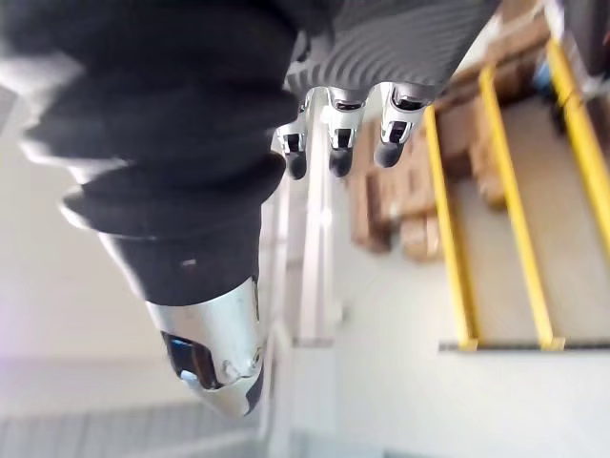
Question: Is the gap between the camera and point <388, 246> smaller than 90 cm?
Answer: no

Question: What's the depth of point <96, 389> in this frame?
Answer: In this image, the depth of point <96, 389> is roughly 131.2 cm.

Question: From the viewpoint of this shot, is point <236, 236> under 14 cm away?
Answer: yes

